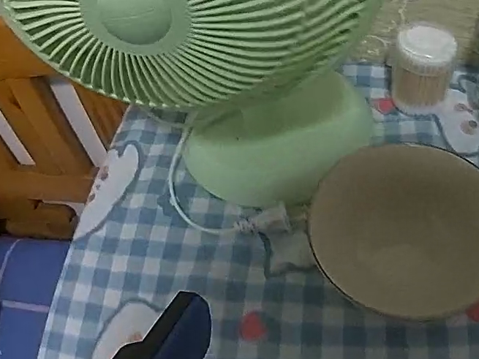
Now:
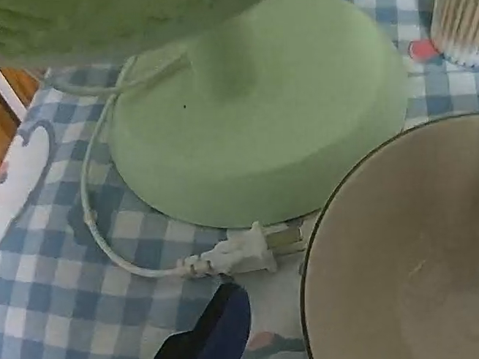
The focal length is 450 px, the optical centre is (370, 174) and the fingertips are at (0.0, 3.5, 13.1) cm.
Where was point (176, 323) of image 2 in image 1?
[232, 258]
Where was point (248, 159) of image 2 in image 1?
[275, 168]
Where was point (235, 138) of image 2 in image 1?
[266, 158]
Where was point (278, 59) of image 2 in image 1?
[293, 111]
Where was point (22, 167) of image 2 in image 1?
[119, 169]
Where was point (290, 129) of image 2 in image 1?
[300, 153]
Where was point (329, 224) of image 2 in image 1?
[316, 208]
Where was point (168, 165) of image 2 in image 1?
[224, 172]
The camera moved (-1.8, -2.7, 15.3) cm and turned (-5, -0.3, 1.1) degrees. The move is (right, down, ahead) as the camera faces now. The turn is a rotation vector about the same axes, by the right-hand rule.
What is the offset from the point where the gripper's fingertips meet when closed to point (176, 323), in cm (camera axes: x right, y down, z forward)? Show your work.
In image 1: (232, 258)
Lens distortion: too large to triangulate
Depth by eye ≈ 17.4 cm
Right of the camera ≈ -8.4 cm
Down from the camera ≈ 6.4 cm
From the fingertips = (right, down, depth) − fingertips = (-8.4, 6.4, 17.4) − (0.0, 3.5, 13.1) = (-8.4, 2.9, 4.3) cm
If I closed now, would that point be between the fingertips? no
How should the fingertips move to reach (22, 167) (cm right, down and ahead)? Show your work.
In image 1: (119, 169)
Lens distortion: too large to triangulate
Depth by eye ≈ 21.0 cm
Right of the camera ≈ -20.8 cm
Down from the camera ≈ -0.4 cm
From the fingertips = (right, down, depth) − fingertips = (-20.8, -0.4, 21.0) − (0.0, 3.5, 13.1) = (-20.8, -3.9, 7.9) cm
If I closed now, would that point be between the fingertips? no
